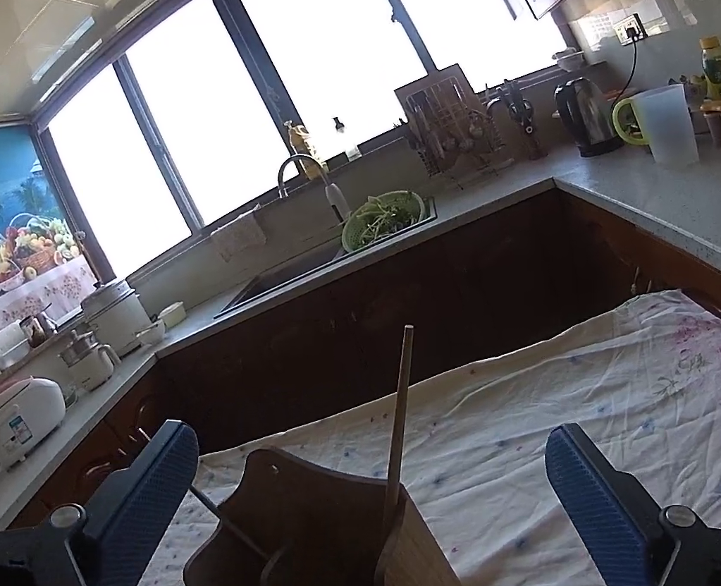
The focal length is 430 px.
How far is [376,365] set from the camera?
1.341 metres

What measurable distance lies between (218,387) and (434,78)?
1371mm

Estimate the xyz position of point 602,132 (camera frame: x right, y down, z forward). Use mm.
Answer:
(685, -461, 1039)

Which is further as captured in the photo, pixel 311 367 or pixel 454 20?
pixel 454 20

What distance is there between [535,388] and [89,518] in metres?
0.455

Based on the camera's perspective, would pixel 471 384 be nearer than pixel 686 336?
No

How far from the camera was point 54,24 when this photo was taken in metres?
1.303

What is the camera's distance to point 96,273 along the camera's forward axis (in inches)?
83.75

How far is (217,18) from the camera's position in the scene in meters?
1.698

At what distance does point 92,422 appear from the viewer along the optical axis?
1.074m

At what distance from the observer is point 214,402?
58.04 inches

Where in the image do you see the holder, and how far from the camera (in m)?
(332, 579), 0.222 m

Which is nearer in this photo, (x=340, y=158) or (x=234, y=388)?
(x=234, y=388)

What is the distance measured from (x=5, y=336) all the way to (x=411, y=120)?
1.832 m

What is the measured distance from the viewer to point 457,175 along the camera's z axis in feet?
4.929

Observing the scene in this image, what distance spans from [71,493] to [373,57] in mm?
1940

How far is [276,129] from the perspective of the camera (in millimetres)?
1853

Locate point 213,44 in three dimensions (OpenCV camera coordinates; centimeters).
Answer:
(-70.3, -118.9, 174.7)
